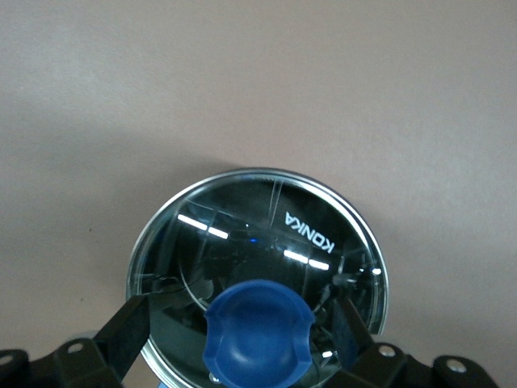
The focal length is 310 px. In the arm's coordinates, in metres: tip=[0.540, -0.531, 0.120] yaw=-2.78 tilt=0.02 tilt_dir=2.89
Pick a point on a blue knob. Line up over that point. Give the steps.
Blue knob: pixel (258, 335)
Going straight down, the gripper lands at: (241, 315)
Offset right in the image ~ 0.009 m
Offset up in the image ~ -0.009 m
Image right, in the arm's axes = (cos(yaw), sin(yaw)) = (cos(-2.78), sin(-2.78)) = (-0.935, -0.354)
Image up, in the arm's axes = (-sin(yaw), cos(yaw)) = (0.354, -0.935)
Move = offset right * image right + offset up * image up = 0.009 * (-0.935, -0.354) + (-0.009) * (0.354, -0.935) = (-0.012, 0.005) m
Target = tip + move = (0.540, -0.531) + (-0.012, 0.005) = (0.528, -0.526) m
Distance to move = sqrt((-0.012)**2 + 0.005**2) = 0.013 m
Lined up before moving (within 0.02 m)? 0.013 < 0.02, so yes
